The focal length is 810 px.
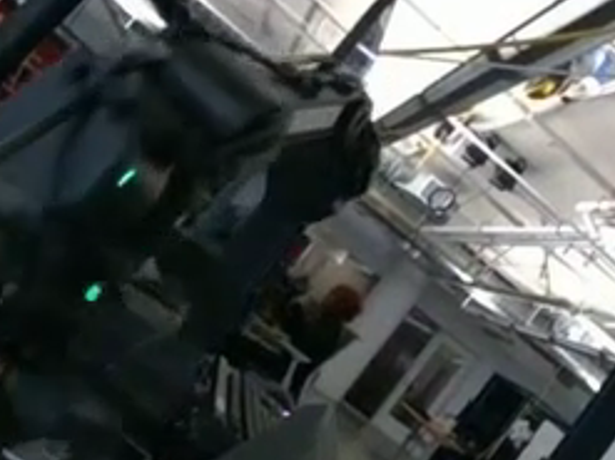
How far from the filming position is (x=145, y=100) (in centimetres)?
37.7

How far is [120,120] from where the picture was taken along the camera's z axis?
376mm

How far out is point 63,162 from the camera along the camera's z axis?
1.234 ft

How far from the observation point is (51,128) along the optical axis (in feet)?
1.24

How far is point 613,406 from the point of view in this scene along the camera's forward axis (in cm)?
53.9

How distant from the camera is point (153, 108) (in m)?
0.38

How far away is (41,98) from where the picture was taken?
0.38 m
